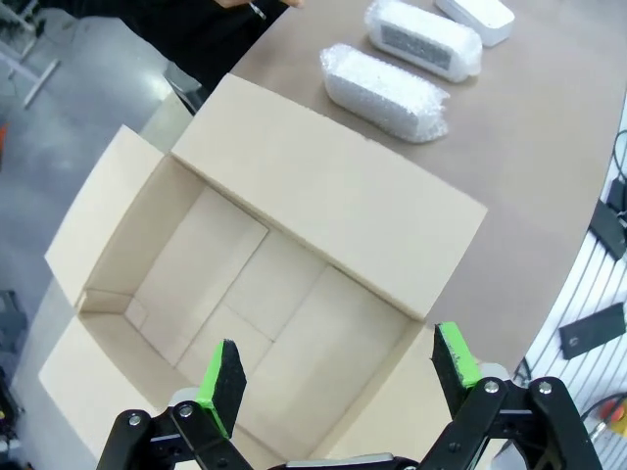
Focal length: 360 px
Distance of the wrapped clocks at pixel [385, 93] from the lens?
The wrapped clocks at pixel [385, 93] sits about 391mm away.
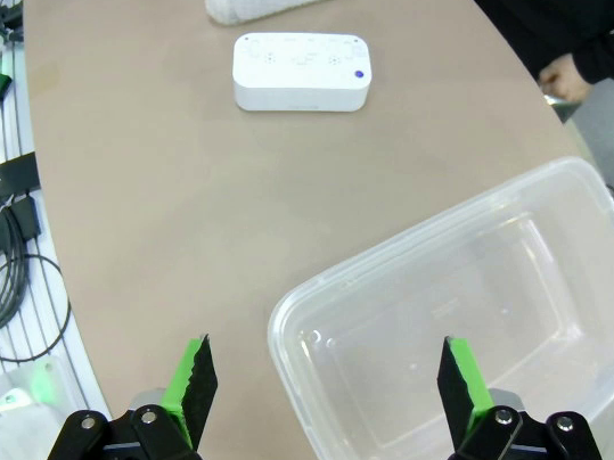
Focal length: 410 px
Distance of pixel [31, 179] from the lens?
Pixel [31, 179] sits about 515mm away.
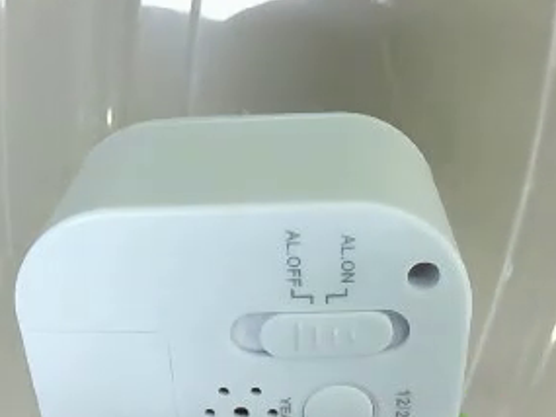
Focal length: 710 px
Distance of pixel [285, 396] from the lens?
Pixel [285, 396] sits about 99mm away.
